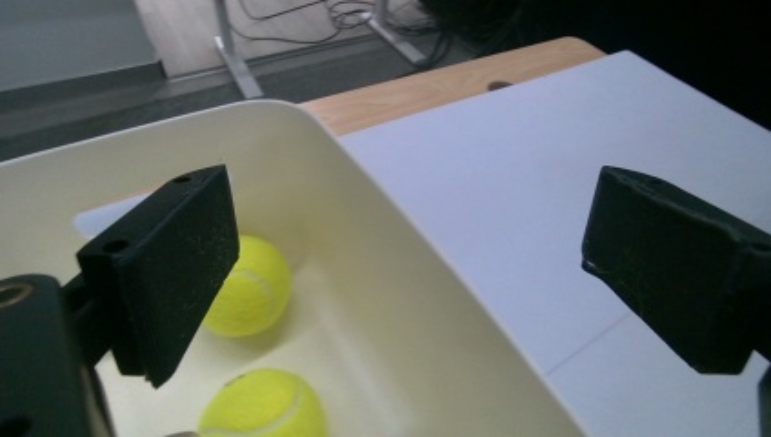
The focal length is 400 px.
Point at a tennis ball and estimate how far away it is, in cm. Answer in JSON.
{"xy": [250, 303], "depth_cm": 24.7}
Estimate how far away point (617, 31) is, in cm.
128.8
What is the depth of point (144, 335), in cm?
6.4
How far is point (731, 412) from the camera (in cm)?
27.8
